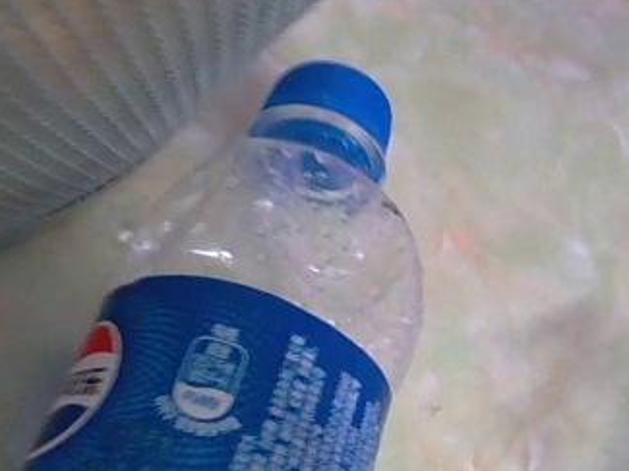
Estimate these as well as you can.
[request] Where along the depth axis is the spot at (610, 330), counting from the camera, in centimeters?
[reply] 25.1 cm
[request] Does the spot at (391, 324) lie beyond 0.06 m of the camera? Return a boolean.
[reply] True
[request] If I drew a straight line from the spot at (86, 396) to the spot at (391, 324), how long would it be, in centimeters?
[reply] 5.4 cm
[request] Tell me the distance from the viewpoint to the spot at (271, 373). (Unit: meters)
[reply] 0.115 m
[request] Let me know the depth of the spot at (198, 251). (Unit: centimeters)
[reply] 12.7 cm
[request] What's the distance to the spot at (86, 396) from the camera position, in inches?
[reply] 4.6 in
